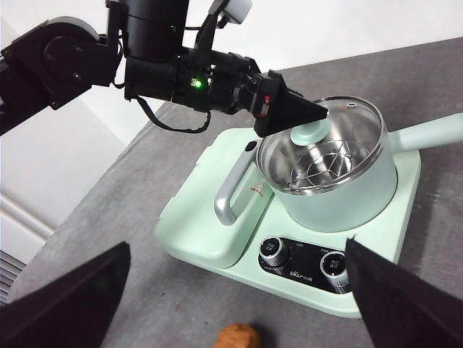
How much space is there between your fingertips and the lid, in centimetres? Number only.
28.5
